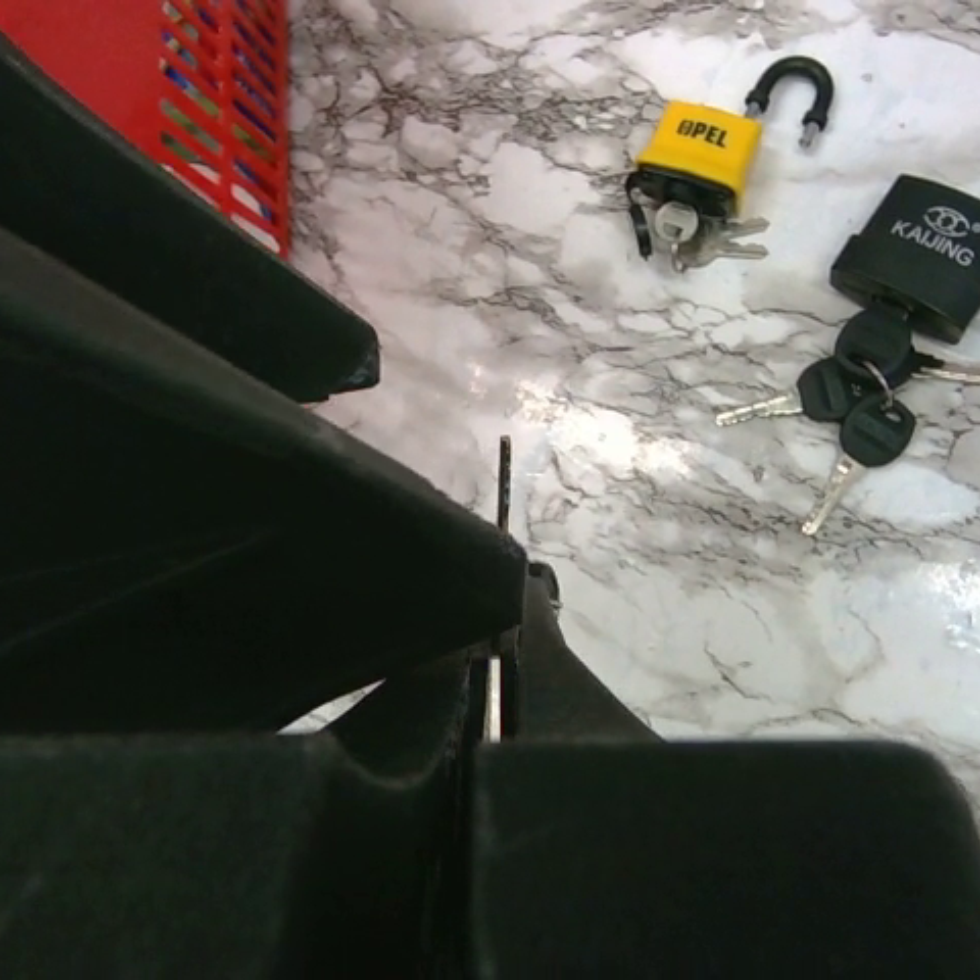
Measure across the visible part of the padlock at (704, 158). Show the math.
Physical span ≈ 11.1 cm
Edge pixels: (633, 230), (805, 58)
Span in the image = √((805 - 633)² + (230 - 58)²) = 243 px
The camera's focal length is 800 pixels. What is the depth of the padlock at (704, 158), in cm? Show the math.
Distance from the camera = focal length × physical span / span in the image = 800 × 11.1 / 243 = 36.5 cm
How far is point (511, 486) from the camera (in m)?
0.38
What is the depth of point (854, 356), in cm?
31.9
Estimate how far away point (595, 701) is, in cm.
9.0
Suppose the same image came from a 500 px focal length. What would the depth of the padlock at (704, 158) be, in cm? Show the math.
Distance from the camera = focal length × physical span / span in the image = 500 × 11.1 / 243 = 22.8 cm
